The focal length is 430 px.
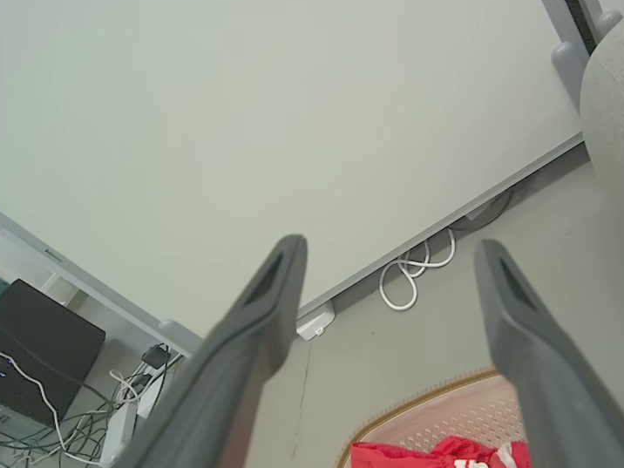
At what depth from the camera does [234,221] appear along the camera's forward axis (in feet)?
2.792

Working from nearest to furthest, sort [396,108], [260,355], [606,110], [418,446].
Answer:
1. [260,355]
2. [606,110]
3. [418,446]
4. [396,108]

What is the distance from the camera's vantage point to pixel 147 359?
4.856ft

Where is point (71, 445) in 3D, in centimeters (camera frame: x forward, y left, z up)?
(160.1, 81.5, -72.5)

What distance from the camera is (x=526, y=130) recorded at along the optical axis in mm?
692

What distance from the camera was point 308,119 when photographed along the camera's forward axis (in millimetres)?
720

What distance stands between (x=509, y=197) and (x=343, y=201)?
34.7 cm

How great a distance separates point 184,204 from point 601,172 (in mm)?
690

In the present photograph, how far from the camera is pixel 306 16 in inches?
24.83

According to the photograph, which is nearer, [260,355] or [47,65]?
[260,355]

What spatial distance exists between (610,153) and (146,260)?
0.838 m

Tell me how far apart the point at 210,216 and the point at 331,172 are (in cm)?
24.8

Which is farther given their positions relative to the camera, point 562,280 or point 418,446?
point 562,280

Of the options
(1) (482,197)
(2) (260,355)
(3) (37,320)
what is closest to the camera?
(2) (260,355)

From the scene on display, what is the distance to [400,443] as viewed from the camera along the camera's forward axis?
517 mm

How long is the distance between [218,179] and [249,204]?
7.1 centimetres

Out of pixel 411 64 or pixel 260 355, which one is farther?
pixel 411 64

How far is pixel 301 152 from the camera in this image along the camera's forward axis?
757 mm

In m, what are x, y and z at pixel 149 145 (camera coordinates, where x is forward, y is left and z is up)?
(0.773, 0.269, 0.150)

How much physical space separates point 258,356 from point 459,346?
674 mm

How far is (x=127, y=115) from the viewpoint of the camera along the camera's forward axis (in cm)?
74.5

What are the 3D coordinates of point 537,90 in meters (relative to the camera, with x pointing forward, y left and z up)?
(0.652, -0.374, 0.243)

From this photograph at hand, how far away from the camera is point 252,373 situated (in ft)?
0.255
